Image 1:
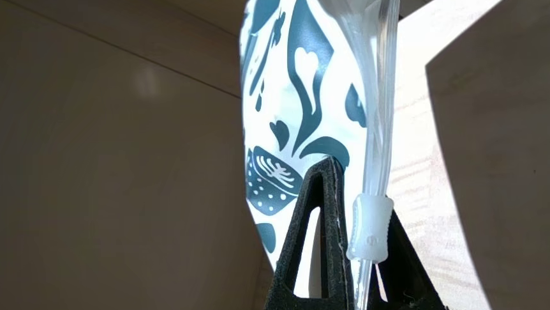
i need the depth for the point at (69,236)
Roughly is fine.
Roughly 39 cm.
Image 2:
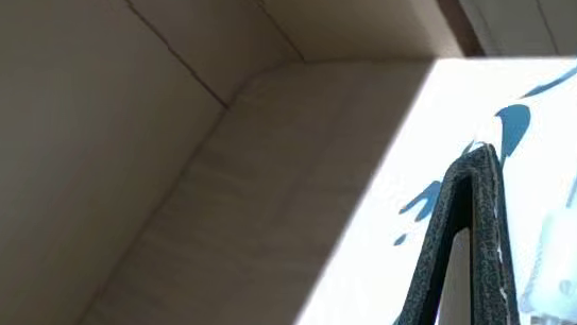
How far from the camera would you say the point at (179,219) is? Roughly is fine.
Roughly 43 cm.
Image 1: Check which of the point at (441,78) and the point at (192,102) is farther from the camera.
The point at (192,102).
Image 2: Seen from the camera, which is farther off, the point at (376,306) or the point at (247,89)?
The point at (247,89).
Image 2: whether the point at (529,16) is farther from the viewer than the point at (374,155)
Yes.
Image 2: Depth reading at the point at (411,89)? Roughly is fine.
Roughly 38 cm.
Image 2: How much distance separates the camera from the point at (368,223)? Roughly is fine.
Roughly 33 cm.
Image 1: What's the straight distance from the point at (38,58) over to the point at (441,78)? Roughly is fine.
Roughly 35 cm.
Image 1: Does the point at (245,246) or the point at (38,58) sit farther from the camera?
The point at (245,246).
